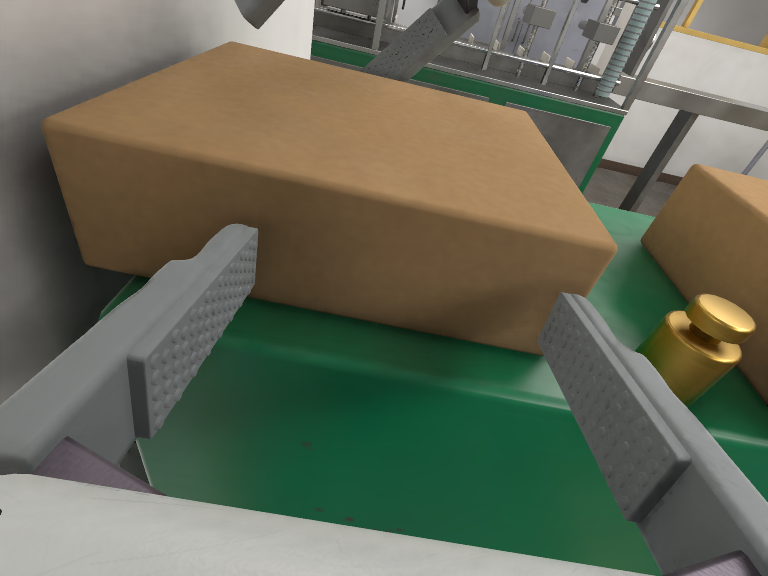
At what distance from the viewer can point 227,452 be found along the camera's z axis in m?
0.203

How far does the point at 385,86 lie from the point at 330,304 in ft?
0.506

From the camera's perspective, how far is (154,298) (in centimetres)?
9.1

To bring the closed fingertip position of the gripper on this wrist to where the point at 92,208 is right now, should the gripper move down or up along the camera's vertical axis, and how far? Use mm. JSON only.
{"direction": "up", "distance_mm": 29}

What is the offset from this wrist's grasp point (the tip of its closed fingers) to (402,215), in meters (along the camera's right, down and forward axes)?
(-0.001, -0.025, -0.002)

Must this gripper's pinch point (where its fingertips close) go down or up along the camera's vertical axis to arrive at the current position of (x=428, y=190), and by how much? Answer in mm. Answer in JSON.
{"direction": "up", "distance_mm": 35}

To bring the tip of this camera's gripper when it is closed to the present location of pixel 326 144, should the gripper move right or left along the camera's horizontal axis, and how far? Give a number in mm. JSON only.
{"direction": "left", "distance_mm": 30}

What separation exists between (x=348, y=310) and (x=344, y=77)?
0.156 meters

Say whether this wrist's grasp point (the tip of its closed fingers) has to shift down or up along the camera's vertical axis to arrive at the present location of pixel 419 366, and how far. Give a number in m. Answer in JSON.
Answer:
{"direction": "down", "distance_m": 0.031}

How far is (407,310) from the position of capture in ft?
0.559

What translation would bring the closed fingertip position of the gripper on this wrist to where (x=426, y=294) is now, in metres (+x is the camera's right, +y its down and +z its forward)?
(0.009, 0.002, 0.018)

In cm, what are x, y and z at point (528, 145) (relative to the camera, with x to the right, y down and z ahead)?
(7.6, -7.5, 21.7)

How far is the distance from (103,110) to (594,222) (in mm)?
183

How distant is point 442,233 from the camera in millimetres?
147

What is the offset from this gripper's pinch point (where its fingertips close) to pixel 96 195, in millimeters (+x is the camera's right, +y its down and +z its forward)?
(-110, -33, 2)

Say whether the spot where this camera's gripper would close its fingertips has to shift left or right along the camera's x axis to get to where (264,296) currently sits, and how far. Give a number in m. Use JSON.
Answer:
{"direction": "left", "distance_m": 0.057}

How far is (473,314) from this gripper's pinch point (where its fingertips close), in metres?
0.038

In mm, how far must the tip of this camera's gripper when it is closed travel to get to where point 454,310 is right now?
32

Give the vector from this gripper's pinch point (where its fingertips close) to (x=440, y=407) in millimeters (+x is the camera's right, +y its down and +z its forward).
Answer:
(15, 48, 23)

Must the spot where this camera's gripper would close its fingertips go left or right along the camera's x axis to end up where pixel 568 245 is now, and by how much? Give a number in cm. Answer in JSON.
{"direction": "right", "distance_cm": 5.7}
